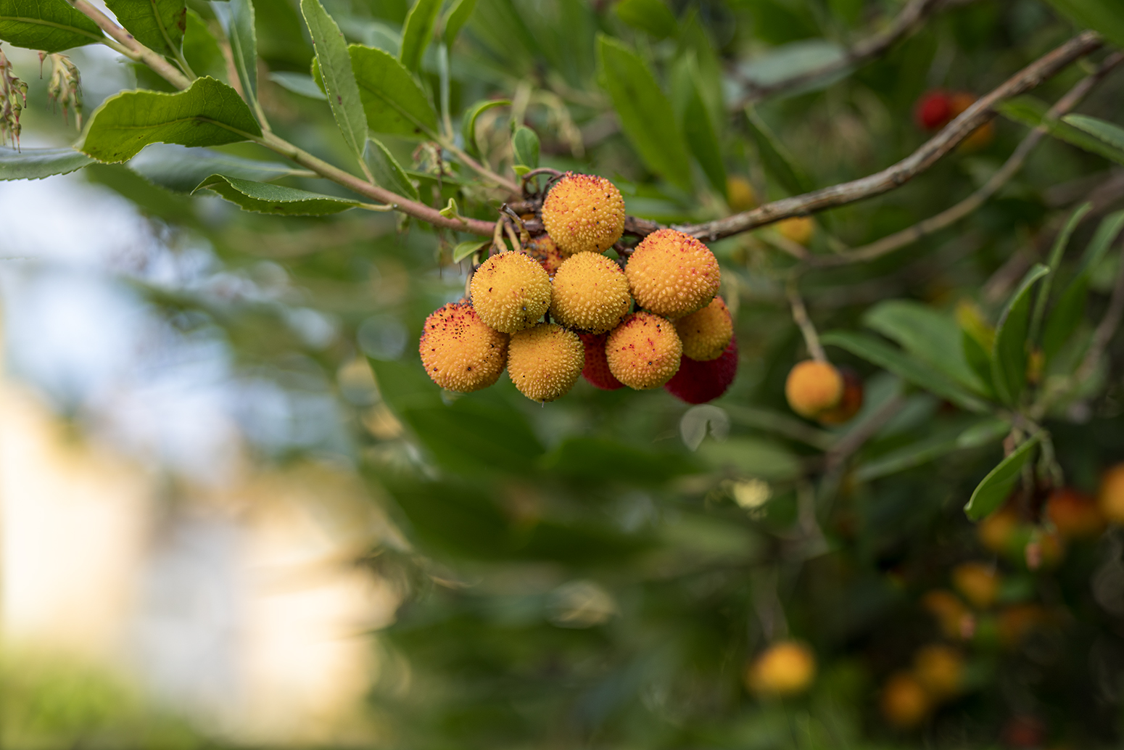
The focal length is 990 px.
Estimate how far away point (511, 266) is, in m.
0.190
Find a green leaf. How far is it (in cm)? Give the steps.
Position in the image: (169, 120)
Opposite edges: (85, 132), (247, 109)
Size in pixels = sqrt((247 - 85)**2 + (132 - 109)**2) = 164 px
Physical size ~ 3.2 cm
Depth = focal length * physical size / size in pixels = 990 * 3.2 / 164 = 19.3 cm
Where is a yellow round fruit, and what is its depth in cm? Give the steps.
Position in the image: (672, 273)
Opposite edges: (629, 261), (717, 287)
Size in pixels = sqrt((717 - 629)**2 + (287 - 261)**2) = 92 px
Physical size ~ 1.8 cm
Depth = focal length * physical size / size in pixels = 990 * 1.8 / 92 = 19.4 cm
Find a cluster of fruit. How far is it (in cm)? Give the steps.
Position in the image: (589, 310)
Opposite edges: (427, 318), (724, 302)
Size in pixels = sqrt((724 - 427)**2 + (318 - 302)**2) = 297 px
Physical size ~ 6.0 cm
Depth = focal length * physical size / size in pixels = 990 * 6.0 / 297 = 20.0 cm
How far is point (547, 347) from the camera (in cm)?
19.7
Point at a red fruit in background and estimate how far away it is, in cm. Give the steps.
Position in the image: (705, 377)
Opposite edges: (672, 394), (737, 359)
Size in pixels = sqrt((737 - 672)**2 + (394 - 359)**2) = 74 px
Physical size ~ 1.7 cm
Depth = focal length * physical size / size in pixels = 990 * 1.7 / 74 = 22.7 cm
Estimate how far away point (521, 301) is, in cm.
19.0
